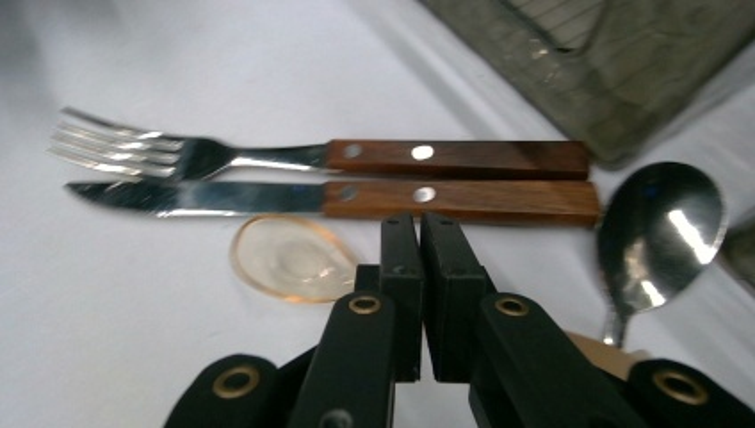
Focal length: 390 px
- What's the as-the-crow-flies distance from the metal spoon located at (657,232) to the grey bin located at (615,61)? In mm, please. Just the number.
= 55
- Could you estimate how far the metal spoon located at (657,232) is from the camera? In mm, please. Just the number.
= 119
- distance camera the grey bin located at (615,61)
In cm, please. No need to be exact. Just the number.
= 12
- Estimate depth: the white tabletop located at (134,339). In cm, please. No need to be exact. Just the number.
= 13
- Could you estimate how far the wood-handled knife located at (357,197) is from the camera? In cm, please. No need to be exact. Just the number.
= 14
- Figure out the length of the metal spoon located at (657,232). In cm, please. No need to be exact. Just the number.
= 5
